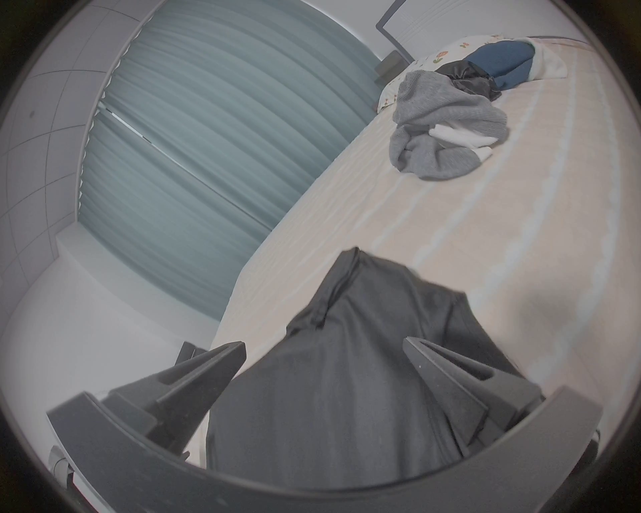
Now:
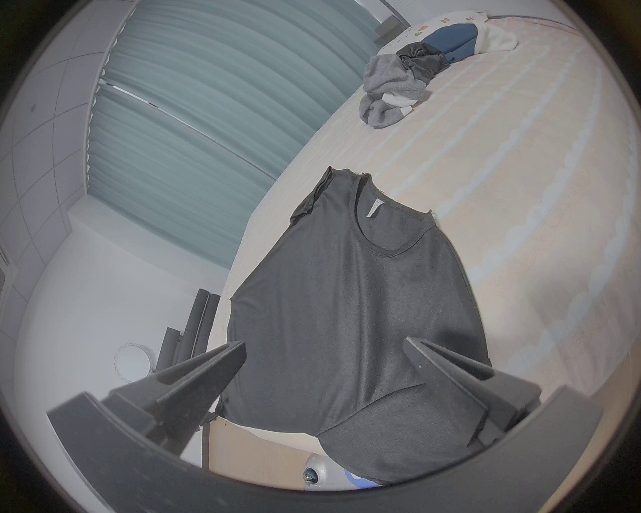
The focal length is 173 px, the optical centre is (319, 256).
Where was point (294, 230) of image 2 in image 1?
[293, 352]
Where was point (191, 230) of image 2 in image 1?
[179, 278]
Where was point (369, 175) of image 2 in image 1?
[461, 295]
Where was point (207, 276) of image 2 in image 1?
[194, 328]
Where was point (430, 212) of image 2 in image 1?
out of view
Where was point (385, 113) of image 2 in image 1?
[440, 156]
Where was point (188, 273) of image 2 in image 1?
[173, 322]
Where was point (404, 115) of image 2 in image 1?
[481, 161]
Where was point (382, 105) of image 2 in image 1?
[434, 143]
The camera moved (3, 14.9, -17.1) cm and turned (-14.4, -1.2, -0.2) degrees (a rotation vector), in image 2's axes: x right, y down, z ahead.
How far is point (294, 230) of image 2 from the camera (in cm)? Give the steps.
Match in image 1: (293, 352)
Lens distortion: too large to triangulate
Depth by eye ~ 44.4 cm
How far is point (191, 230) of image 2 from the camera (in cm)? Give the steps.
Match in image 1: (179, 278)
Lens distortion: too large to triangulate
Depth by eye ~ 195.2 cm
